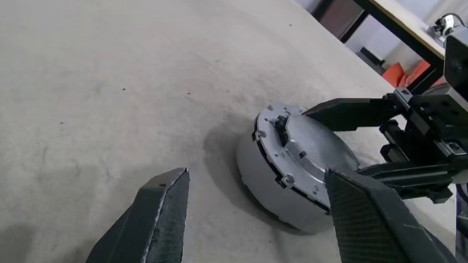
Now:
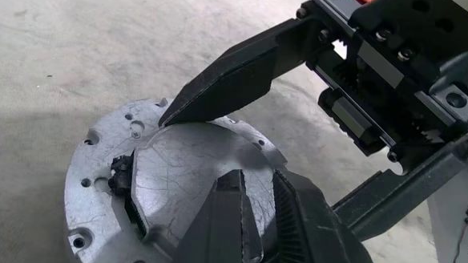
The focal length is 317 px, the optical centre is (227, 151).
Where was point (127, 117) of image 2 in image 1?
[278, 107]
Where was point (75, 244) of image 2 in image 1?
[258, 136]
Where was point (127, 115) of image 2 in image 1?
[278, 106]
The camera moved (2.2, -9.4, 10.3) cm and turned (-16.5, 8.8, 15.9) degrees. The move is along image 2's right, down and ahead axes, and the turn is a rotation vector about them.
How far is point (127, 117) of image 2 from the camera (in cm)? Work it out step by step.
In image 1: (278, 107)
Lens distortion: small
Without the rotation = (278, 107) rotated by (16.5, -8.8, -15.9) degrees = (203, 2)
Disparity in y = 2 - 117 = -115 px
Pixels from centre = 2 - 151 = -149 px
Depth = (focal length × move down - pixels from centre × move ahead) / disparity = (317 × (-9.4) - (-149) × 10.3) / (-115) = (-2979.8 - (-1534.7)) / (-115) = -1445.1 / (-115) = 12.6 cm
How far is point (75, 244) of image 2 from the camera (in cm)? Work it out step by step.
In image 1: (258, 136)
Lens distortion: small
Without the rotation = (258, 136) rotated by (16.5, -8.8, -15.9) degrees = (191, 40)
Disparity in y = 40 - 244 = -204 px
Pixels from centre = 40 - 151 = -111 px
Depth = (focal length × move down - pixels from centre × move ahead) / disparity = (317 × (-9.4) - (-111) × 10.3) / (-204) = (-2979.8 - (-1143.3)) / (-204) = -1836.5 / (-204) = 9.0 cm
